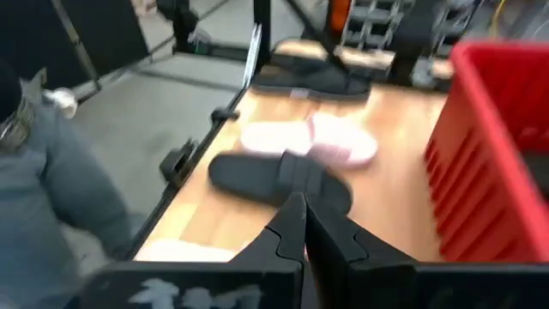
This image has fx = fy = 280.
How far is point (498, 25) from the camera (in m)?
2.116
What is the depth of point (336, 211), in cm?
8.5
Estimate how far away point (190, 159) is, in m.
0.491
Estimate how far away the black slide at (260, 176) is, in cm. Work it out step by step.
Actual size ~ 22.8 cm
Edge pixels: (209, 171), (347, 186)
Size in pixels = sqrt((347 - 209)**2 + (186 - 171)**2) = 139 px
Depth = focal length * actual size / size in pixels = 280 * 22.8 / 139 = 45.9 cm
